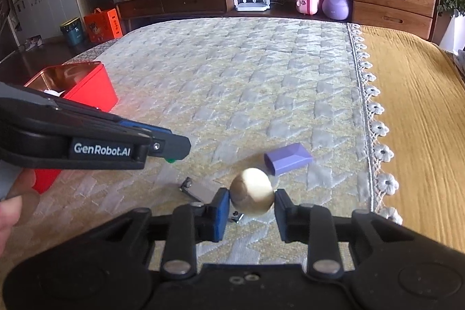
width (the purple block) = 2.1 cm
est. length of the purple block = 3.7 cm
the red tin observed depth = 26.2 cm
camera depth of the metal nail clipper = 20.4 cm
